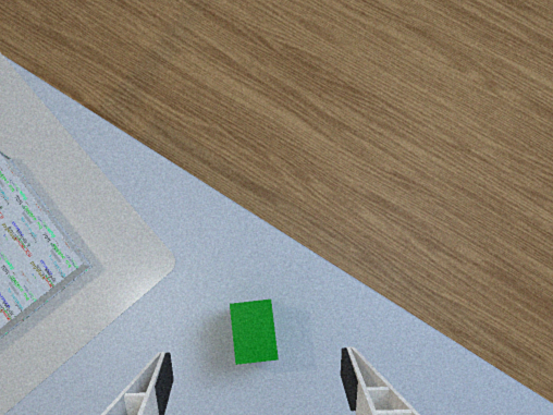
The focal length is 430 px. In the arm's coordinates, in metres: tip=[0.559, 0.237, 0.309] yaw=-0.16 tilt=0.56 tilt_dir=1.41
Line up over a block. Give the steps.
Block: at (254, 331)
Where the gripper would land: (259, 342)
Offset right in the image ~ -0.004 m
Offset up in the image ~ 0.010 m
Image right, in the arm's axes = (cos(yaw), sin(yaw)) = (cos(-0.16), sin(-0.16)) = (0.987, -0.159)
Image up, in the arm's axes = (-sin(yaw), cos(yaw)) = (0.159, 0.987)
Move = offset right * image right + offset up * image up = -0.004 * (0.987, -0.159) + 0.010 * (0.159, 0.987) = (-0.002, 0.011) m
New position = tip + move = (0.559, 0.237) + (-0.002, 0.011) = (0.557, 0.248) m
Length of the move = sqrt((-0.002)**2 + 0.011**2) = 0.011 m
Lined up already (within 0.02 m)? 0.011 < 0.02, so yes
